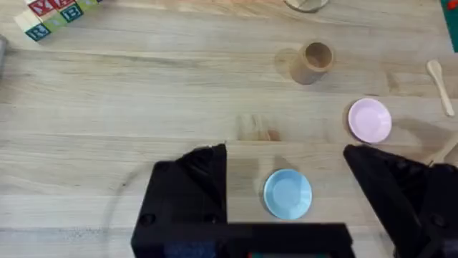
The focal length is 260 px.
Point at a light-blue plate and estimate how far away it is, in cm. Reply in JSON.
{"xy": [288, 193], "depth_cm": 42.3}
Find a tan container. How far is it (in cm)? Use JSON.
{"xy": [313, 62], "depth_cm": 44.4}
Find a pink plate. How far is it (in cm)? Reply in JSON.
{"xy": [369, 120], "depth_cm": 46.1}
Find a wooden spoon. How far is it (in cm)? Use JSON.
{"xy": [440, 85], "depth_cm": 48.9}
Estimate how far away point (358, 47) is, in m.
0.489
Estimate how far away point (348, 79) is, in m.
0.475
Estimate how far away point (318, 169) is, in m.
0.440
